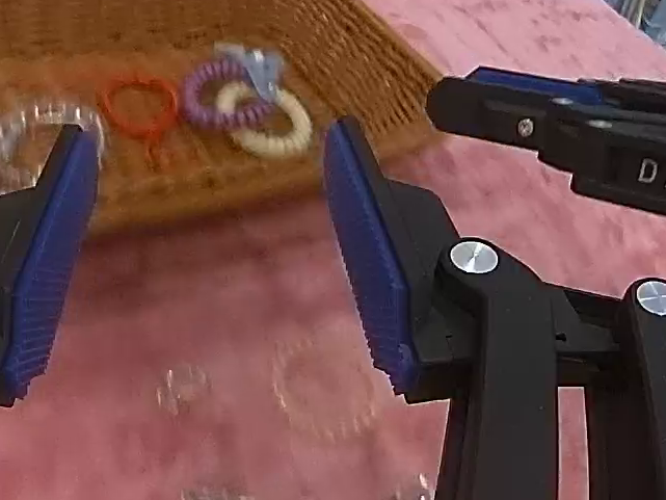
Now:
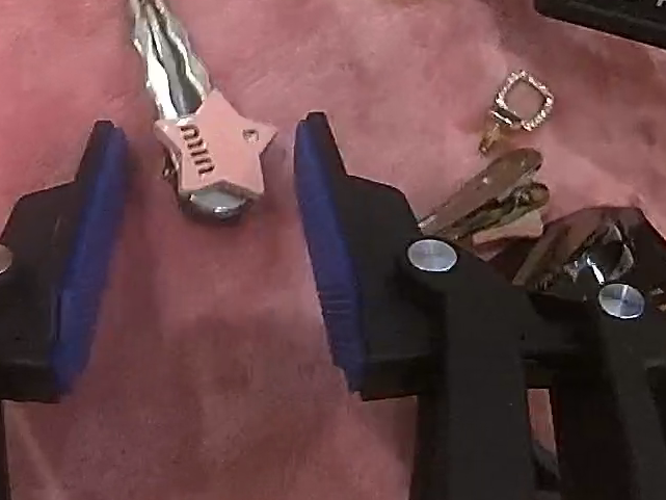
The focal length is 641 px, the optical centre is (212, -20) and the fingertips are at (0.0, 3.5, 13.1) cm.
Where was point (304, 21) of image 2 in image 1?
[272, 465]
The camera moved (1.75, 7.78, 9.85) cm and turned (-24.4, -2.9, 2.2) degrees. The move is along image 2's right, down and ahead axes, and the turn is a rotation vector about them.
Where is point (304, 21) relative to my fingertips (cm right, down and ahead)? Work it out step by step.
Match in image 1: (272, 465)
Lens distortion: too large to triangulate
Depth ≈ 15.0 cm
Right of the camera = (x - centre x) * depth / focal length = (304 - 212) * 15.0 / 641 = 2.2 cm
Down from the camera = (y - centre y) * depth / focal length = (21 - (-20)) * 15.0 / 641 = 1.0 cm
From the fingertips = (right, down, depth) - fingertips = (2.2, 1.0, 15.0) - (0.0, 3.5, 13.1) = (2.2, -2.5, 1.9) cm
Would the fingertips close on that exact spot? no
